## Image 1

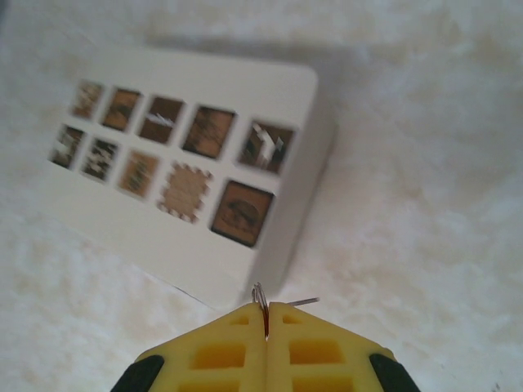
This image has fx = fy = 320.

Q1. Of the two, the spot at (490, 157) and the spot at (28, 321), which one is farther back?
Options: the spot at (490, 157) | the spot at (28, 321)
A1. the spot at (28, 321)

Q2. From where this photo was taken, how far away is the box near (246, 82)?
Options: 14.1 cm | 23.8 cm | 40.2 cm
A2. 23.8 cm

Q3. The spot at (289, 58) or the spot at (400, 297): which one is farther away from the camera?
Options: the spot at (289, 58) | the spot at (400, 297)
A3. the spot at (289, 58)

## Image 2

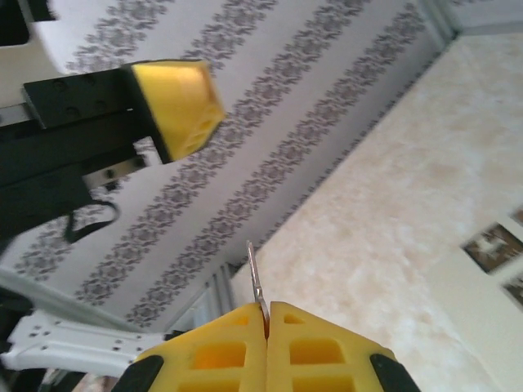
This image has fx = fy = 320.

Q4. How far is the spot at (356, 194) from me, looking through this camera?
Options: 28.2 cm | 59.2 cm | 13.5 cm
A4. 59.2 cm

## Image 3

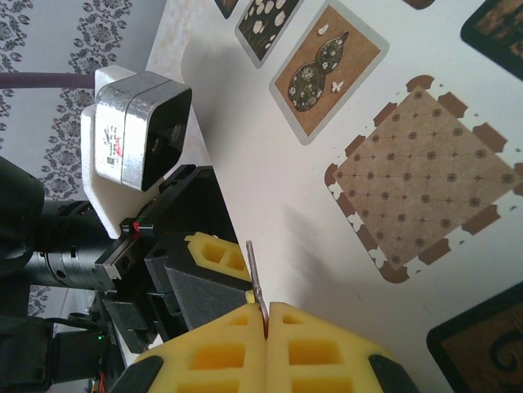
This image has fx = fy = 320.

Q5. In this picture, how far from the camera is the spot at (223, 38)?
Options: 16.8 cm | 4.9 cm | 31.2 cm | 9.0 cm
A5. 16.8 cm

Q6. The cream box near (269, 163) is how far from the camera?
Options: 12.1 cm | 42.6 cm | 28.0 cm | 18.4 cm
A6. 12.1 cm

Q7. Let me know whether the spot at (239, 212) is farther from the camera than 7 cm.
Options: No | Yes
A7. Yes

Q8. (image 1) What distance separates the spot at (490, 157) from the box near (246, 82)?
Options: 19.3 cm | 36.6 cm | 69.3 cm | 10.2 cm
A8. 19.3 cm

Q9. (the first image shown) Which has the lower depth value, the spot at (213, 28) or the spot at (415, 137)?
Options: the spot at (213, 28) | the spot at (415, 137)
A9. the spot at (415, 137)

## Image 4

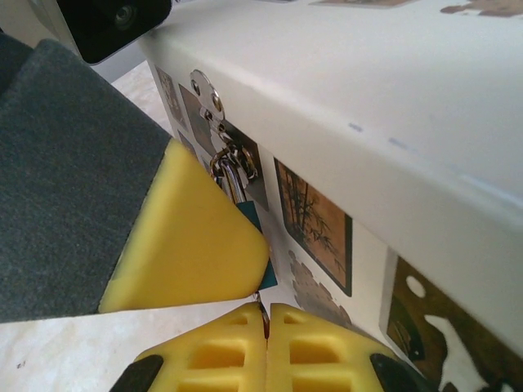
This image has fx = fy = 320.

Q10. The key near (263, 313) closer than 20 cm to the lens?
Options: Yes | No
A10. Yes

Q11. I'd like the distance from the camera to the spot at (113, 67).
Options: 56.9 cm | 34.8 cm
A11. 56.9 cm

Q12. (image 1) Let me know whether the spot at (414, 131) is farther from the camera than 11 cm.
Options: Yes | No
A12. Yes

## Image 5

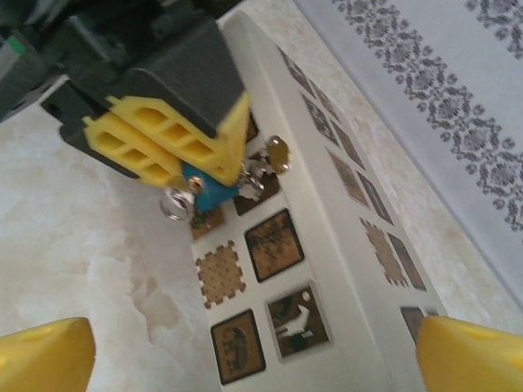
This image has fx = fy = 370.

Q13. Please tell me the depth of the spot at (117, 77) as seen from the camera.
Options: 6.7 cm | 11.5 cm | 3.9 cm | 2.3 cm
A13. 11.5 cm

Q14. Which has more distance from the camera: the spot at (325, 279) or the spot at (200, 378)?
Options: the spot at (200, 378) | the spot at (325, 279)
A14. the spot at (200, 378)

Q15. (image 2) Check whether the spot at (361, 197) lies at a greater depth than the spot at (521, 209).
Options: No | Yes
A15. Yes

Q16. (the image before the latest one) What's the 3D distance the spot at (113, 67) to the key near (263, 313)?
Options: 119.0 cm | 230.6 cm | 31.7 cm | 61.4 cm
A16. 61.4 cm

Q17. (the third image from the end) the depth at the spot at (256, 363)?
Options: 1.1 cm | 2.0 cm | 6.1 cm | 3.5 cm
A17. 6.1 cm

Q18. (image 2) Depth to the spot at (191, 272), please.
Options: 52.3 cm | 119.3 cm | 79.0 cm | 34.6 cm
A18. 79.0 cm

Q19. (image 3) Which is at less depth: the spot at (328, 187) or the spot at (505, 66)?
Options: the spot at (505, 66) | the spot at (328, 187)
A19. the spot at (505, 66)

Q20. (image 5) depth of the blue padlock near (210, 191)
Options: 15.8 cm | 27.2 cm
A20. 15.8 cm

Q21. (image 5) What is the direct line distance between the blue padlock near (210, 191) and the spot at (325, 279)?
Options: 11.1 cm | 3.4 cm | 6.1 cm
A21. 6.1 cm

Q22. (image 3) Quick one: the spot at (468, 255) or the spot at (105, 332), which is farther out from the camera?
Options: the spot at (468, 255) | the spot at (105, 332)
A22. the spot at (105, 332)

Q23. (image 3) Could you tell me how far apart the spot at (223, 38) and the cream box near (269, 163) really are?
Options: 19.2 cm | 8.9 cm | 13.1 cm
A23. 8.9 cm

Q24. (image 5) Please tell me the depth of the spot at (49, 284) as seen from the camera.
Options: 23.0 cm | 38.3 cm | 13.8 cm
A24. 23.0 cm

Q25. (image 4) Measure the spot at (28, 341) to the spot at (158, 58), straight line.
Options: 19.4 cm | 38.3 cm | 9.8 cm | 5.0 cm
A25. 19.4 cm

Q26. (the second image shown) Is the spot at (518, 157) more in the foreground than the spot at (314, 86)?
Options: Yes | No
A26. Yes

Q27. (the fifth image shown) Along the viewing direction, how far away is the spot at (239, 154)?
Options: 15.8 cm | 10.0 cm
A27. 15.8 cm

